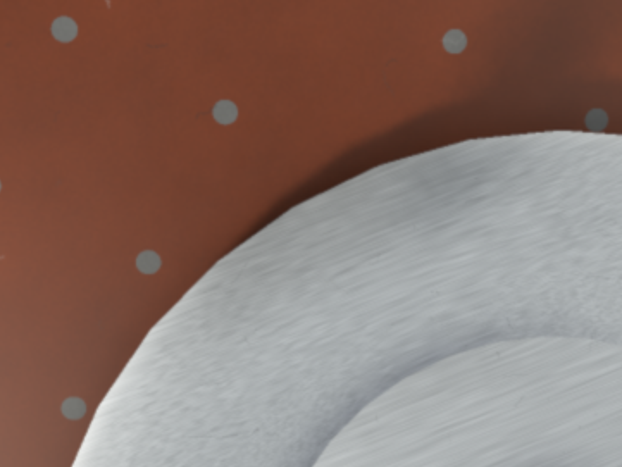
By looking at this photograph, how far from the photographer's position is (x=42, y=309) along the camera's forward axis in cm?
19.6

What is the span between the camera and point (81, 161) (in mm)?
191

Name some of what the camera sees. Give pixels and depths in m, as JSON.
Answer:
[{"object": "plate", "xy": [531, 386], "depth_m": 0.197}]

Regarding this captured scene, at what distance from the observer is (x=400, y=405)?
0.197 meters

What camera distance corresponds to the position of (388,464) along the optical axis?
0.200 metres

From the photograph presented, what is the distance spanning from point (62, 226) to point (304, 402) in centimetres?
6.2

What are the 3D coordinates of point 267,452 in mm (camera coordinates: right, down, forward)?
(-9, 46, 194)

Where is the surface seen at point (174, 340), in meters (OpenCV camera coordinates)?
(-0.027, 0.021, 0.183)

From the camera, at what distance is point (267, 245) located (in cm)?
18.0

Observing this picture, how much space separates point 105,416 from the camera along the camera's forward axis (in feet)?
0.609

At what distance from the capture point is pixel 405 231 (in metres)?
0.182

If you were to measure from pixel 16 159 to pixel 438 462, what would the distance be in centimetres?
11.0

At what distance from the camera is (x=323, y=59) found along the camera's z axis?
188 mm
